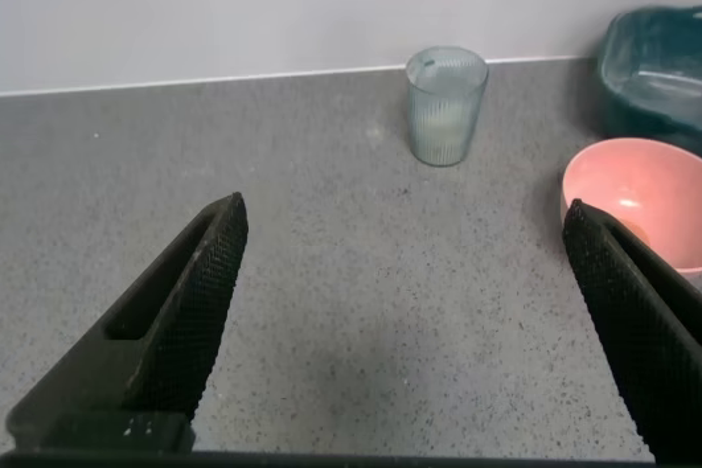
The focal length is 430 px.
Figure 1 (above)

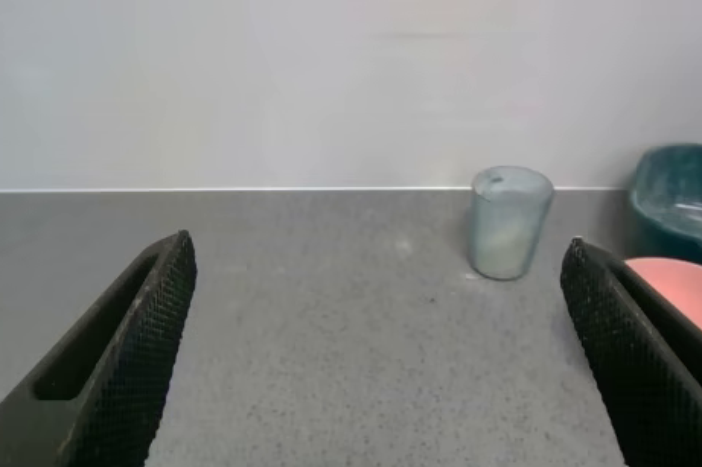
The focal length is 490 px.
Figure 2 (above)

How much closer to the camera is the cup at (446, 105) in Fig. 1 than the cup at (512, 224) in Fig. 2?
9.6 centimeters.
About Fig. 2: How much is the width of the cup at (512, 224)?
7.3 centimeters.
